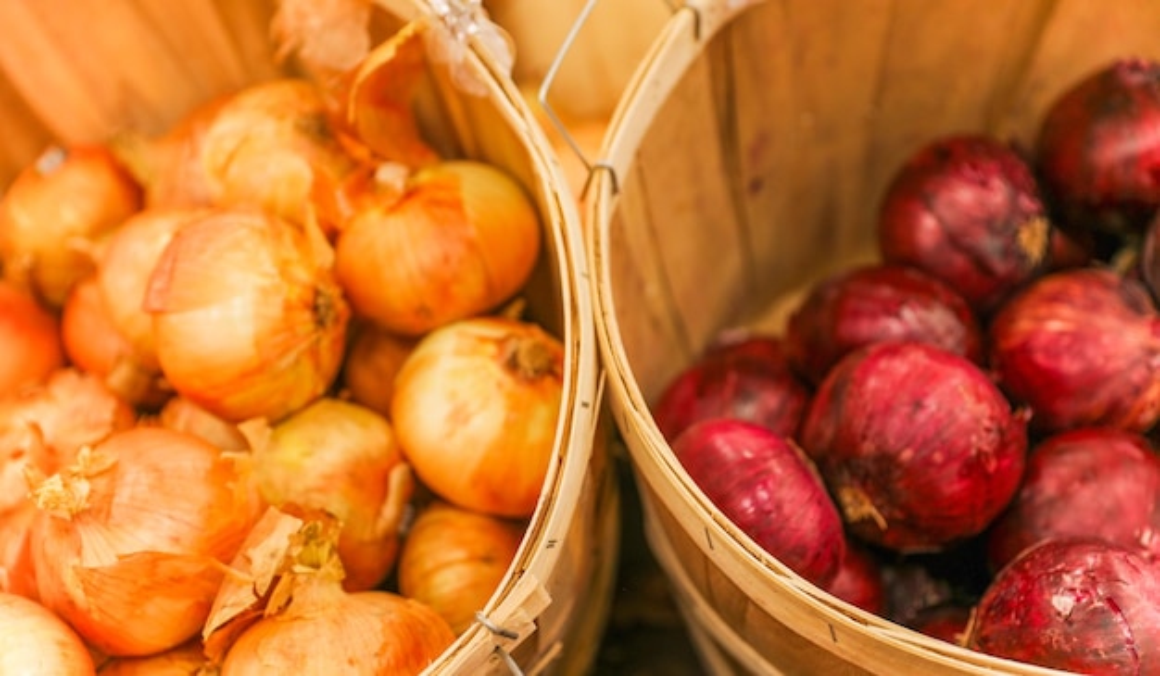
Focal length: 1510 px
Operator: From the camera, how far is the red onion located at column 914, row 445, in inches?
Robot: 20.7 inches
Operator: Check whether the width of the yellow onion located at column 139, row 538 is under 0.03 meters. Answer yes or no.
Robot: no
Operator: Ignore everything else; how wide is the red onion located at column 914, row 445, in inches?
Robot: 3.1 inches
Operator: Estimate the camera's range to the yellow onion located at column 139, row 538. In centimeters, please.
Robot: 50.3 centimeters
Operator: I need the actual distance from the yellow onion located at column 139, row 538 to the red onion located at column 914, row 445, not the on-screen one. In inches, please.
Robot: 10.5 inches
